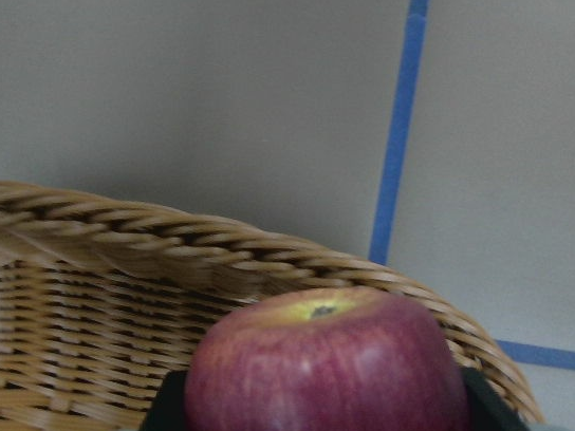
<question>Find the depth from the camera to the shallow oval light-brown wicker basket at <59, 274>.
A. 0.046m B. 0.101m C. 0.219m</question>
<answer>C</answer>
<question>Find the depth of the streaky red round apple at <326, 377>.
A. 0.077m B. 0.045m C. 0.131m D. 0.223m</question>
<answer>C</answer>
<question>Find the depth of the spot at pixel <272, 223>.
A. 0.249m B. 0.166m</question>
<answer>A</answer>
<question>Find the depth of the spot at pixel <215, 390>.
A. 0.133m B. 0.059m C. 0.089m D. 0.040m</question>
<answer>A</answer>
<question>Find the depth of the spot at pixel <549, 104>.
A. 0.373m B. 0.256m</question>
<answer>B</answer>
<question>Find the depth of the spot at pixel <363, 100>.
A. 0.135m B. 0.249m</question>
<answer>B</answer>
